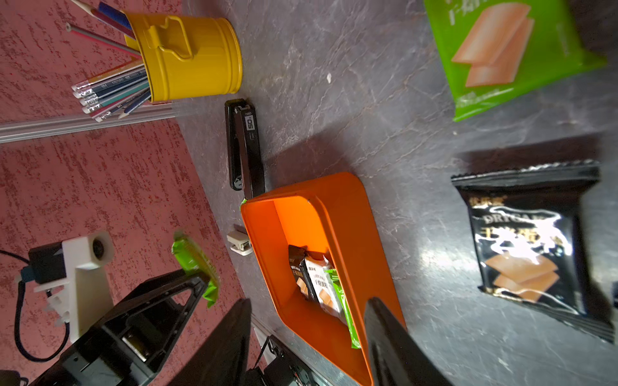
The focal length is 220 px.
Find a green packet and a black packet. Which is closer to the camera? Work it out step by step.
Green packet: at (190, 255), depth: about 21.9 cm
Black packet: at (297, 252), depth: about 33.1 cm
Compare the depths: 21.9 < 33.1
Closer to the camera: green packet
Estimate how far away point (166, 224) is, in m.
0.717
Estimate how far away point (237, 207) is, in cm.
51.6
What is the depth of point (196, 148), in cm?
63.1
